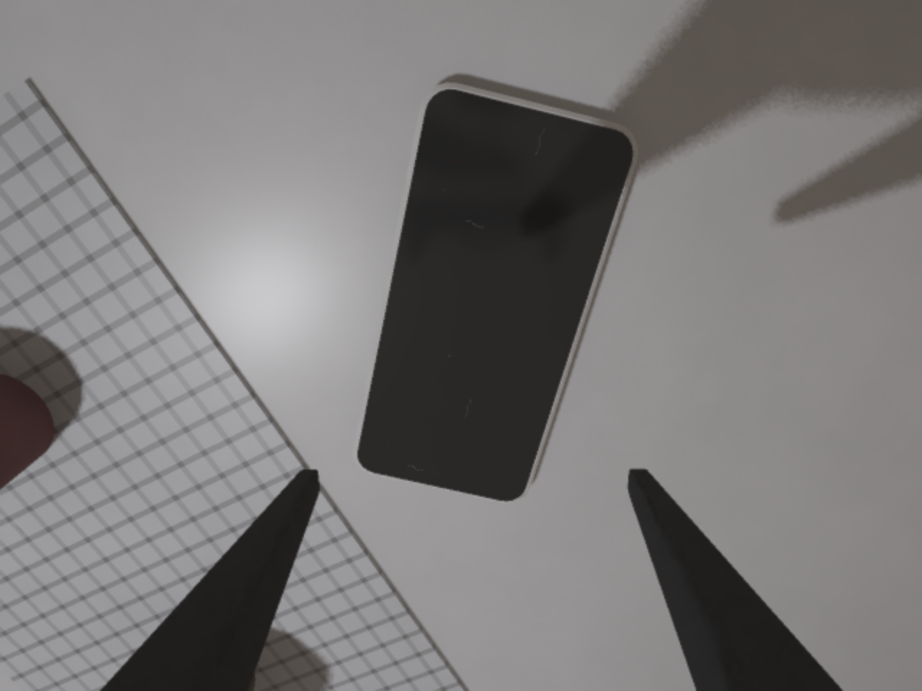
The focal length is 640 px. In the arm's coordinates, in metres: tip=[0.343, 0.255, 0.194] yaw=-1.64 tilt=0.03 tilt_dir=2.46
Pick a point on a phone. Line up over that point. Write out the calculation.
Phone: at (487, 288)
Spot straight below the gripper: (478, 324)
Error right in the image ~ 0.004 m
Error up in the image ~ 0.014 m
Image right, in the arm's axes = (cos(yaw), sin(yaw)) = (cos(-1.64), sin(-1.64)) = (-0.069, -0.998)
Image up, in the arm's axes = (-sin(yaw), cos(yaw)) = (0.998, -0.069)
Move = error right * image right + error up * image up = 0.004 * (-0.069, -0.998) + 0.014 * (0.998, -0.069) = (0.014, -0.005) m
Target = tip + move = (0.343, 0.255) + (0.014, -0.005) = (0.357, 0.250) m
Length of the move = sqrt(0.014**2 + (-0.005)**2) = 0.015 m
Lined up to begin with (within 0.02 m)? 0.015 < 0.02, so yes
